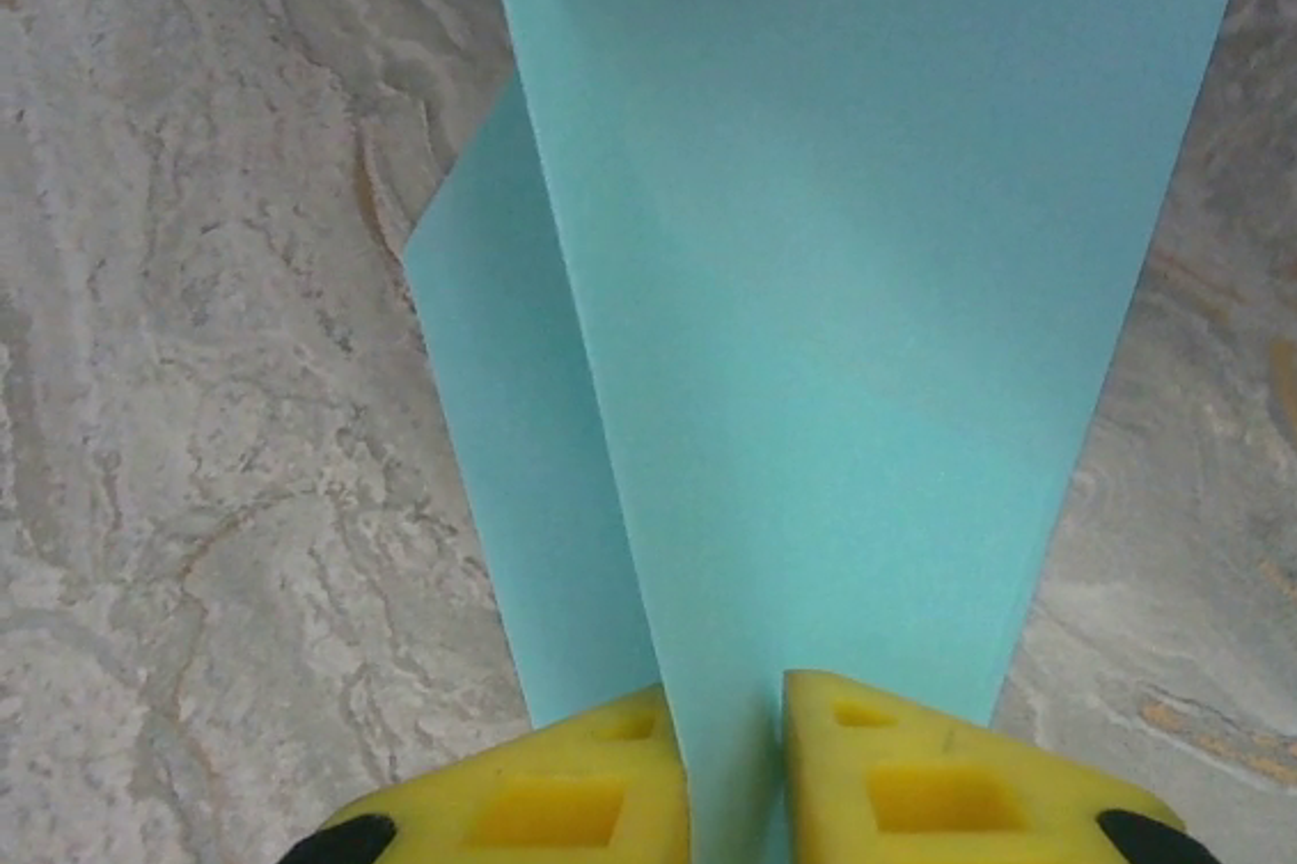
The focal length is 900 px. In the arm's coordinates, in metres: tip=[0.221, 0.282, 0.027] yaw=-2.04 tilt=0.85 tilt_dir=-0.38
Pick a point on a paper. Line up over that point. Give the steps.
Paper: at (858, 92)
Where the gripper would land: (746, 720)
Error right in the picture ≈ 0.017 m
Error up in the picture ≈ 0.085 m
Picture right, in the arm's axes = (cos(yaw), sin(yaw)) = (cos(-2.04), sin(-2.04)) = (-0.452, -0.892)
Picture up, in the arm's axes = (-sin(yaw), cos(yaw)) = (0.892, -0.452)
Move = error right × picture right + error up × picture up = 0.017 × (-0.452, -0.892) + 0.085 × (0.892, -0.452) = (0.068, -0.054) m
Target = tip + move = (0.221, 0.282) + (0.068, -0.054) = (0.289, 0.228) m
Length of the move = √(0.068² + (-0.054)²) = 0.087 m
Lined up before moving (within 0.02 m)? 0.087 ≥ 0.02, so no
